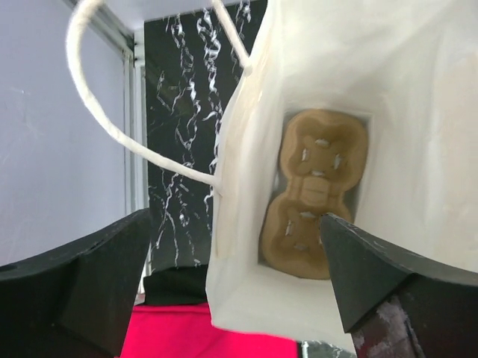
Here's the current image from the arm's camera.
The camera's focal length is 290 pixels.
Input: Given the gripper's current pointing direction, how far ahead of the fingertips is the brown pulp cup carrier? Use metres.
Output: 0.230
Input: Is the brown pulp cup carrier left or right of the gripper, and by how much? Use metres. Positive means right.
Output: +0.121
